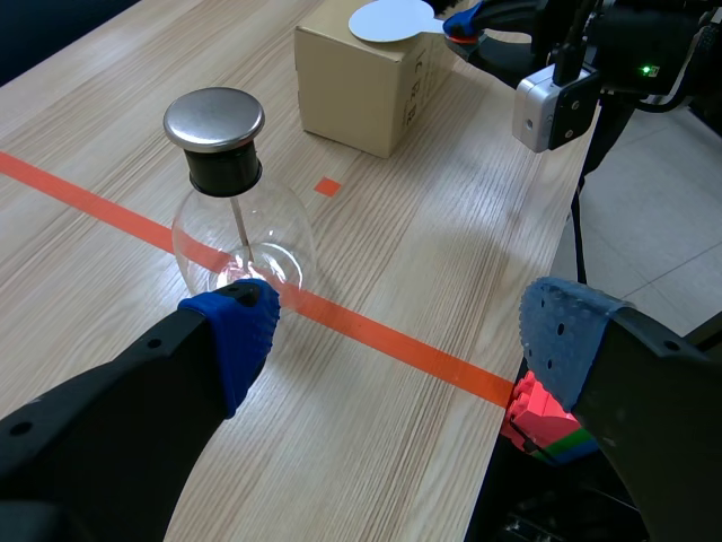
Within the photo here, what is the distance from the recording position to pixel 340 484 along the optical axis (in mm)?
271

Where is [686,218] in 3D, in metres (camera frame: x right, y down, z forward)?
(1.031, -0.197, 1.405)

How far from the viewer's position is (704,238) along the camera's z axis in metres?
1.364

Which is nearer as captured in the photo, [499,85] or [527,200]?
[527,200]

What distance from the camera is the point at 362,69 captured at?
36.0cm

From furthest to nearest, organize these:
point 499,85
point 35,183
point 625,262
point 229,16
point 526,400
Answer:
point 625,262
point 229,16
point 499,85
point 35,183
point 526,400

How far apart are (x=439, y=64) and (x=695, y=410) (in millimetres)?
451

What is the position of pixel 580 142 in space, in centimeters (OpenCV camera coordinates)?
(22.0, -14.0, 45.0)

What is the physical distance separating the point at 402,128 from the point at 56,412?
0.404 metres

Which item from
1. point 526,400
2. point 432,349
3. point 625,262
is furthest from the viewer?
point 625,262

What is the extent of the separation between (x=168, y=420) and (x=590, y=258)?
141.1 centimetres

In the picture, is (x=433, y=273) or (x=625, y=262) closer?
(x=433, y=273)

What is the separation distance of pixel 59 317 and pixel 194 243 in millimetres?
147

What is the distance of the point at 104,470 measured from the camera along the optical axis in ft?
0.226

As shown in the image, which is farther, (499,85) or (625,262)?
(625,262)

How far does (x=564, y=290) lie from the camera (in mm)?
107

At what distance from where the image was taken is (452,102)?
47.8 cm

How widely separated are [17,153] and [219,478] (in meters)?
0.374

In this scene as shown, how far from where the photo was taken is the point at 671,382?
76mm

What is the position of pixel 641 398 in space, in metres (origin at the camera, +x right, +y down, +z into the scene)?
(0.052, 0.022, 0.083)

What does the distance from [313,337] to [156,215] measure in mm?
182

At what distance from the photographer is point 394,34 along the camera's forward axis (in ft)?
1.165

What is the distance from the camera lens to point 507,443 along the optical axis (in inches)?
12.40
